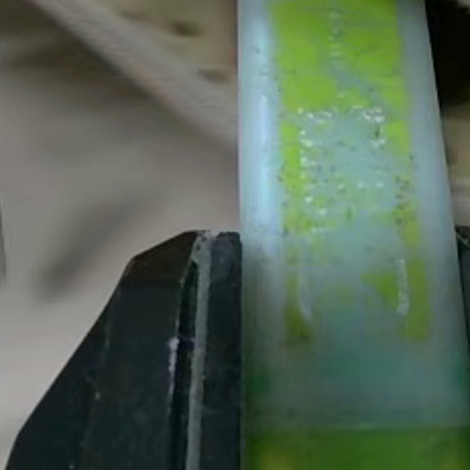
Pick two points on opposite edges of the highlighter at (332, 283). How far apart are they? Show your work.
True span ≈ 2.4 cm
Edges: (242, 285), (460, 282)
Span in the image = √((460 − 242)² + (285 − 282)²) = 218 px
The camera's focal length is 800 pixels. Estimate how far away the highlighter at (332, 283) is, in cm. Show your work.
Distance from the camera = focal length × true span / span in the image = 800 × 2.4 / 218 = 8.8 cm
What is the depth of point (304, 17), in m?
0.100
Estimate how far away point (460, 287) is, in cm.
8.8
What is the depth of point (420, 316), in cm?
8.4
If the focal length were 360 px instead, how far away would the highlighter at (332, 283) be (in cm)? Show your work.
Distance from the camera = focal length × true span / span in the image = 360 × 2.4 / 218 = 4.0 cm
